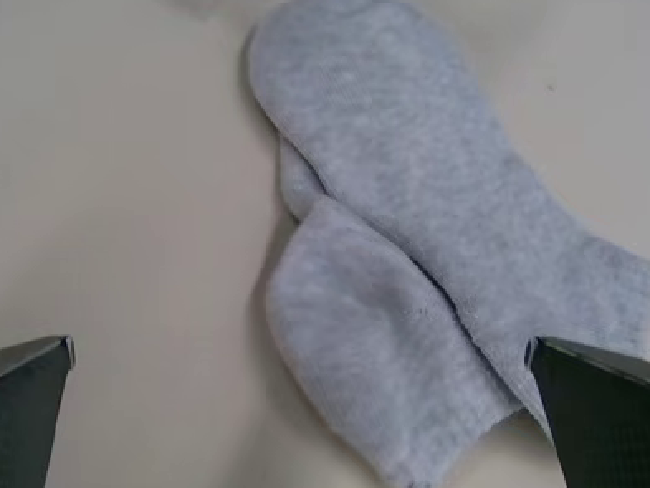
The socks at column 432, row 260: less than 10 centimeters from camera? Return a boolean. False
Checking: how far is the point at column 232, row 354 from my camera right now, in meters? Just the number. 0.153
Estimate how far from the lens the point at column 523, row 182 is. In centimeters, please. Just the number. 20.8
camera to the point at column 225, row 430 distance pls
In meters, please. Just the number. 0.142
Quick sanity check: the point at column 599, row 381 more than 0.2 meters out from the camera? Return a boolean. False
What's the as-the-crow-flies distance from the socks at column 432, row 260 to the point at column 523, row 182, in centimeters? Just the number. 4.9
